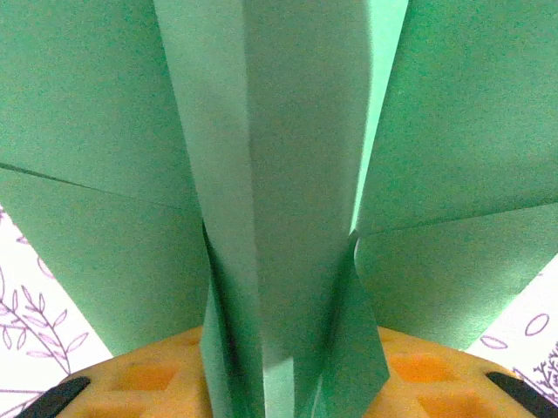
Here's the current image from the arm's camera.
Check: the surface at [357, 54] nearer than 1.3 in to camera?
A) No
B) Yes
A)
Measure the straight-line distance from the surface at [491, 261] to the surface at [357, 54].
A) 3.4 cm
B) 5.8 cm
B)
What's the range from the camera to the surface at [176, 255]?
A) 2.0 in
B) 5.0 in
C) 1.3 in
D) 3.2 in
D)
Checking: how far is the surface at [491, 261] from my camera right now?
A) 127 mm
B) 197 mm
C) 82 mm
C)
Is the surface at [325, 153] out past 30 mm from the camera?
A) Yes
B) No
A)
